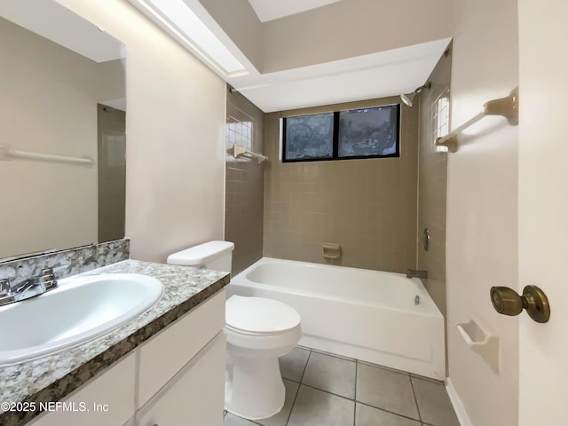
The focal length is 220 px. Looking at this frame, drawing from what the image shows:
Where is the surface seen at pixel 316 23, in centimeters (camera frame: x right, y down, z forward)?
(23, -135, 160)

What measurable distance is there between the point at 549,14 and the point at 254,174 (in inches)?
85.5

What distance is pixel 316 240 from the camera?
250 centimetres

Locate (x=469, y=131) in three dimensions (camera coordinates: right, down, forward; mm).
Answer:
(972, -427, 1174)

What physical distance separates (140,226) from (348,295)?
1.95m

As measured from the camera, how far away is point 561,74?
359 millimetres

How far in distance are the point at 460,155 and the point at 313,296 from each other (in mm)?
1318

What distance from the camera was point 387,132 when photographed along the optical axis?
232 centimetres

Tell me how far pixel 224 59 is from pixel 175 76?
44 cm

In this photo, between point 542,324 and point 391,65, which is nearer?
point 542,324

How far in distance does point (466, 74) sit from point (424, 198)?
0.97m

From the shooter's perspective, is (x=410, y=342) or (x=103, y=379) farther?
(x=410, y=342)

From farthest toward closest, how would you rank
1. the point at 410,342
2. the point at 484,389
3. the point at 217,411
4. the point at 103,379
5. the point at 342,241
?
the point at 342,241 → the point at 410,342 → the point at 484,389 → the point at 217,411 → the point at 103,379

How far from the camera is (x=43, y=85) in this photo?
810 mm

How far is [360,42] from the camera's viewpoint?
1.49 m

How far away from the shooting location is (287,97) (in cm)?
218

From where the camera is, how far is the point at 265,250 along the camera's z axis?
2695 mm

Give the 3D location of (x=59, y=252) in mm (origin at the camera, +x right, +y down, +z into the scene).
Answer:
(-858, 151, 855)

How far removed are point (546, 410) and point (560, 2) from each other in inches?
26.4

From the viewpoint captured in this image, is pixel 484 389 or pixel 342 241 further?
pixel 342 241

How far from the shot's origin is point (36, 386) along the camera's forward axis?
0.36 meters

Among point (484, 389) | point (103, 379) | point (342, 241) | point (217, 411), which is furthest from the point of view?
point (342, 241)

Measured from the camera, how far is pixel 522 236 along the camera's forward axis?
457 millimetres
